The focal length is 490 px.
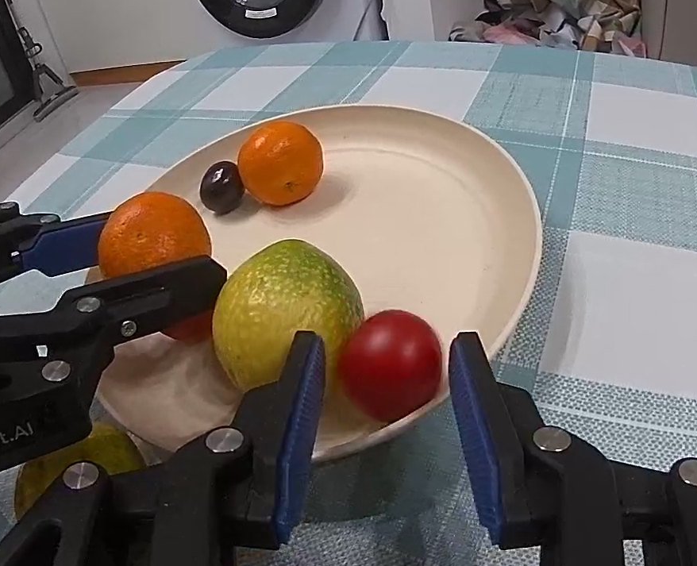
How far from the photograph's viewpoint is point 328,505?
14.3 cm

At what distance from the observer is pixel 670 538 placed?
0.187 ft

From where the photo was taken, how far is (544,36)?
1.153 meters

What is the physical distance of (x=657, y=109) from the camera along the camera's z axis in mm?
243

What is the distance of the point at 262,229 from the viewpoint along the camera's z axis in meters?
0.235

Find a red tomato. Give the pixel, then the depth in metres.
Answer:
[389,374], 0.115 metres

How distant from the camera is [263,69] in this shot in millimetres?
395

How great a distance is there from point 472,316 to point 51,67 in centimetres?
254.3

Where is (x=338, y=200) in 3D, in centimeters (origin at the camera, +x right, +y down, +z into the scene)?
(-0.5, -4.0, 23.7)

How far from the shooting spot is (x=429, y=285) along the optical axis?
7.45 inches

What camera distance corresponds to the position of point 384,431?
0.415 feet

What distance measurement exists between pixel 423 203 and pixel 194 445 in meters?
0.168

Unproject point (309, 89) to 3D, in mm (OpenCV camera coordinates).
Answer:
(-30, -144, 344)

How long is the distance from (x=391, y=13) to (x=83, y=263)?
1.137 m

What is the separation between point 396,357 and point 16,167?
6.777 ft

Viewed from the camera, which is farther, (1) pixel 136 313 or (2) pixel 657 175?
(2) pixel 657 175

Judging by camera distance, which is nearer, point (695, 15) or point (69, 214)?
point (69, 214)
